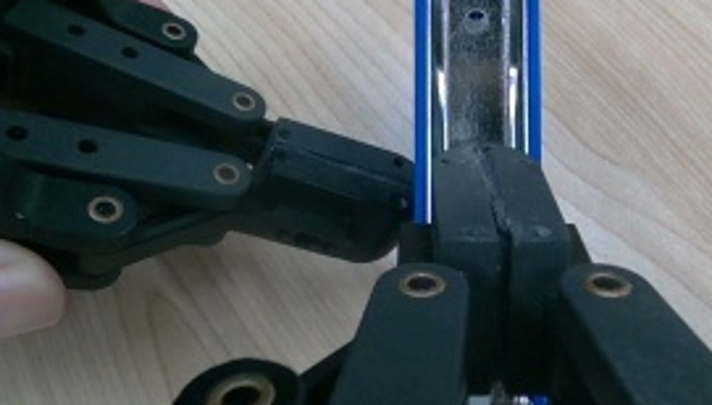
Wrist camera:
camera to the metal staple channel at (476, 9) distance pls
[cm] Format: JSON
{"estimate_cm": 9.6}
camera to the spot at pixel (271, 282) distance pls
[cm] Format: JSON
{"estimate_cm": 16.6}
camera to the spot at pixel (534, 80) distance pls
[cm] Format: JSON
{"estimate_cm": 9.5}
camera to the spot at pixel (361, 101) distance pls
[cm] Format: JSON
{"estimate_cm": 18.8}
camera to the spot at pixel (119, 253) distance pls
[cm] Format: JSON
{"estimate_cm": 10.4}
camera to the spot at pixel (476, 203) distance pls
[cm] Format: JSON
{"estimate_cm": 8.2}
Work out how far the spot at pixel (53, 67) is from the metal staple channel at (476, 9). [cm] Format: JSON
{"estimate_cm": 8.1}
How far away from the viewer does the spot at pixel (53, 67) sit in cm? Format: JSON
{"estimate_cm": 11.6}
